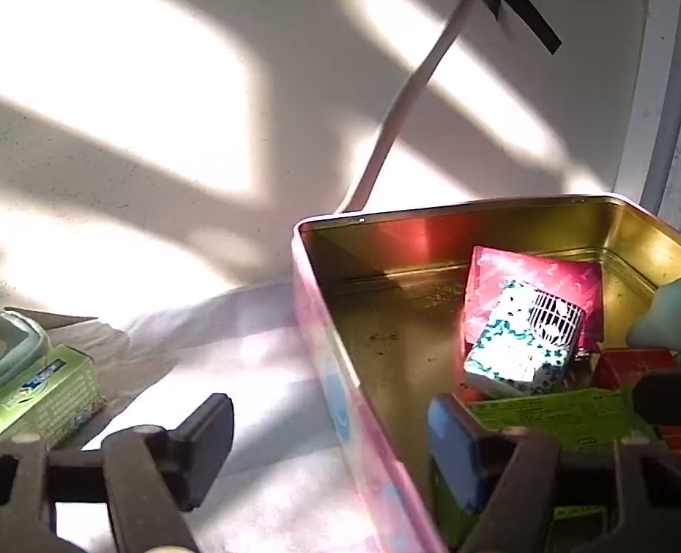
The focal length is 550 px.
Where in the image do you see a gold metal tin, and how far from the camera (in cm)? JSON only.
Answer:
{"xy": [490, 212], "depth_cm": 42.4}

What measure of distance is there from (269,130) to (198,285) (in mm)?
136

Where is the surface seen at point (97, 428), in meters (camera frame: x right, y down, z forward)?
(-0.144, 0.090, 0.294)

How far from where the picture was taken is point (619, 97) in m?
0.541

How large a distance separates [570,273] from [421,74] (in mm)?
197

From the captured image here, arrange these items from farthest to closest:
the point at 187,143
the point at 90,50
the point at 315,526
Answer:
the point at 187,143, the point at 90,50, the point at 315,526

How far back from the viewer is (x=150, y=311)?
16.01 inches

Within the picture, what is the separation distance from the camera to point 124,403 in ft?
1.030

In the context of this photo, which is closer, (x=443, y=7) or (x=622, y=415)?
(x=622, y=415)

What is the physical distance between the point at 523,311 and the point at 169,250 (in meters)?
0.259

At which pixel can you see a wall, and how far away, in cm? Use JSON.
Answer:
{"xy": [87, 64], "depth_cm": 30.7}

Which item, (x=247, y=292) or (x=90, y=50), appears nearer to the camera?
(x=90, y=50)

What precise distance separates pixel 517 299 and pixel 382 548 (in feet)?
0.567

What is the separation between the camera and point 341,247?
40.7 centimetres

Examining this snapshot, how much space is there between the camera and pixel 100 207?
36.1 cm

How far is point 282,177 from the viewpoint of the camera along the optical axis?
41.6cm

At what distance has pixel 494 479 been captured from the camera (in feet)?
0.332

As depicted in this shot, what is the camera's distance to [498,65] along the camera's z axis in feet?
1.470

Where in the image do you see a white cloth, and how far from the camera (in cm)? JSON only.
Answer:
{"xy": [233, 335], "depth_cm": 38.0}

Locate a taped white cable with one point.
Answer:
(402, 115)

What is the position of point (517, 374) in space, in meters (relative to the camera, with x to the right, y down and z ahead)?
(0.103, 0.057, 0.303)

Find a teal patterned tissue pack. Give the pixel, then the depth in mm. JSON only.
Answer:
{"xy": [523, 350], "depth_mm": 310}

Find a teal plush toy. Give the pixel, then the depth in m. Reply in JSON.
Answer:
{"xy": [680, 306], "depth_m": 0.314}
